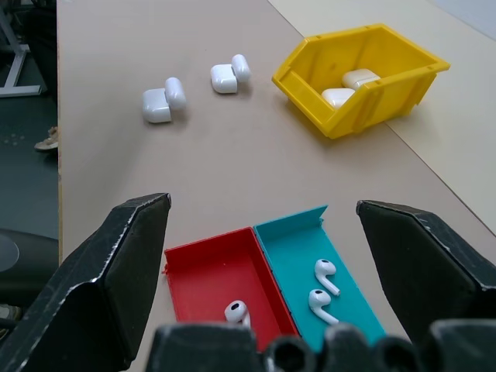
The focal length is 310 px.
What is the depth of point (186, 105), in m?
0.38
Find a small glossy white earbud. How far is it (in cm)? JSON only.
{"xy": [319, 298], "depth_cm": 22.6}
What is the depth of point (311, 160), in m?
0.33
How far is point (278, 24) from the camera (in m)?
0.55
